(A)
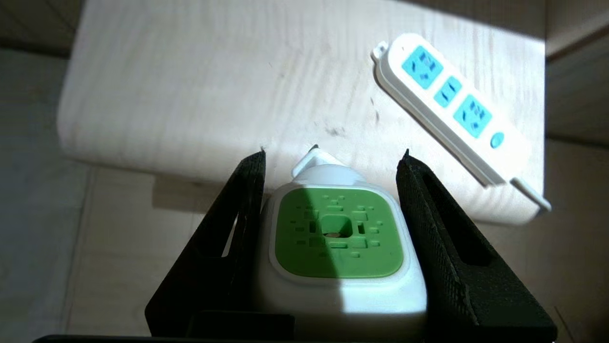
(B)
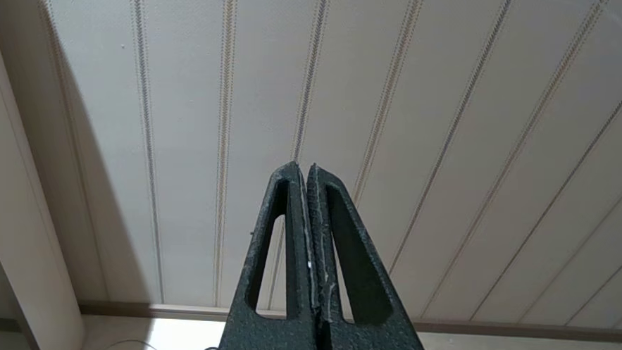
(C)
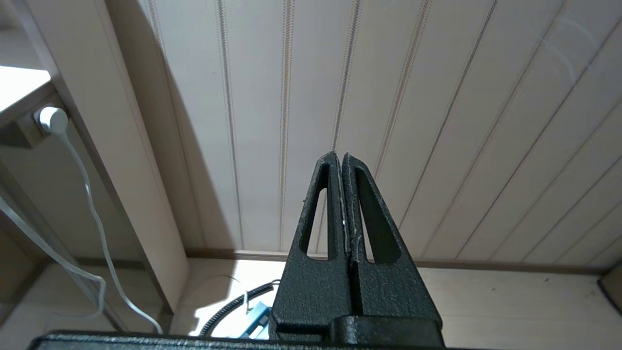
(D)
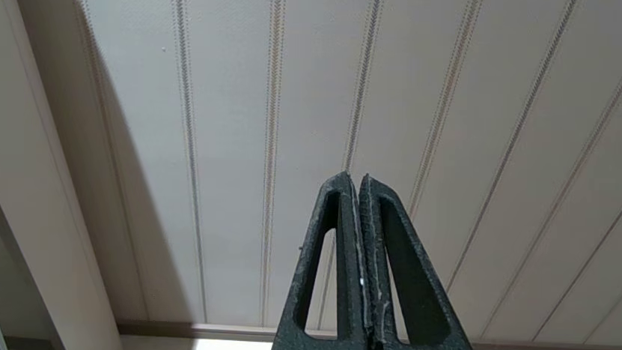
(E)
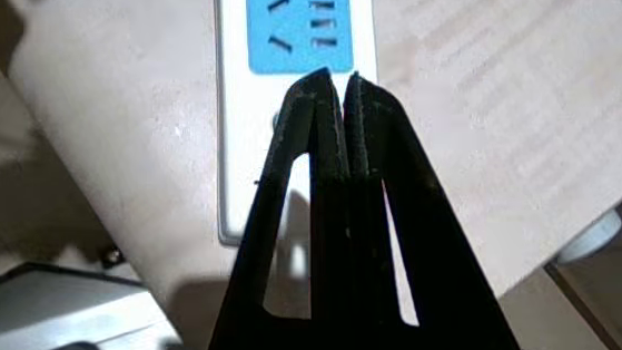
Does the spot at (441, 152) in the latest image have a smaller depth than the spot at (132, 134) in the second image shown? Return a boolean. true
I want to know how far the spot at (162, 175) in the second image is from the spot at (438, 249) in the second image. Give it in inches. 21.5 inches
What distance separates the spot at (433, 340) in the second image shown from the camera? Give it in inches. 42.7 inches
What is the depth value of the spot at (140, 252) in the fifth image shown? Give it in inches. 10.1 inches
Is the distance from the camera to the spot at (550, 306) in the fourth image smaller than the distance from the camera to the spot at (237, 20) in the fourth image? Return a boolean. false
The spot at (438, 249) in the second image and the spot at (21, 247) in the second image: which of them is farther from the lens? the spot at (438, 249) in the second image
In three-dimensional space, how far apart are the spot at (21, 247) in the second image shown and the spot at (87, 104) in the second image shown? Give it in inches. 9.6 inches
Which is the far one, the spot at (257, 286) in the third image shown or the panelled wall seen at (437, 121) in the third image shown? the spot at (257, 286) in the third image shown
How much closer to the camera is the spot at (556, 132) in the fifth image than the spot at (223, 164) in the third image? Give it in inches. 20.2 inches
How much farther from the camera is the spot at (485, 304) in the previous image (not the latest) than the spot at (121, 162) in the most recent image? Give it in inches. 27.3 inches
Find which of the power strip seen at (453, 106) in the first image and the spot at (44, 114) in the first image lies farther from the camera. the spot at (44, 114) in the first image
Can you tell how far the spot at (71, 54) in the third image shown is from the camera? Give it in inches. 17.5 inches
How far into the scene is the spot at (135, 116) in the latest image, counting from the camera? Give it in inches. 10.0 inches
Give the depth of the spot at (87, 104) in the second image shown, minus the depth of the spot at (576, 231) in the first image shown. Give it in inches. -21.3 inches
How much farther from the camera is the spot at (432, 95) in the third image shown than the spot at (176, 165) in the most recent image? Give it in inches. 15.9 inches
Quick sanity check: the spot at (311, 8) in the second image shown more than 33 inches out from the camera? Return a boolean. false
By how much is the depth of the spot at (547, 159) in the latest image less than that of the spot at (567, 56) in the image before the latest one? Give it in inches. 13.6 inches
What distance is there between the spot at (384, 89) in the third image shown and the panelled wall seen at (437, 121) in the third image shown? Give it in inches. 5.8 inches
